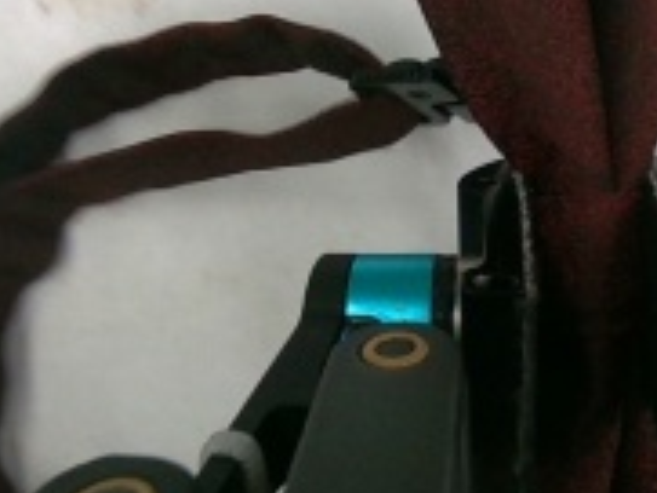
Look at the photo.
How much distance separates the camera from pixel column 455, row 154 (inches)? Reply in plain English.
Pixel column 455, row 154 sits 5.3 in from the camera.

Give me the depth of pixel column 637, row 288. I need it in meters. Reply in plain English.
The z-distance from the camera to pixel column 637, row 288 is 0.081 m.

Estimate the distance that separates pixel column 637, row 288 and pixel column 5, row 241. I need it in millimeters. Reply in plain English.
From pixel column 637, row 288 to pixel column 5, row 241 it is 106 mm.

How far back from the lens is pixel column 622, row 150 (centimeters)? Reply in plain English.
The estimated depth of pixel column 622, row 150 from the camera is 7.9 cm.

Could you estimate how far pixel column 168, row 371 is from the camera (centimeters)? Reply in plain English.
In camera coordinates, pixel column 168, row 371 has a depth of 14.0 cm.

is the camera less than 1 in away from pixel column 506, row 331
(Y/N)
N

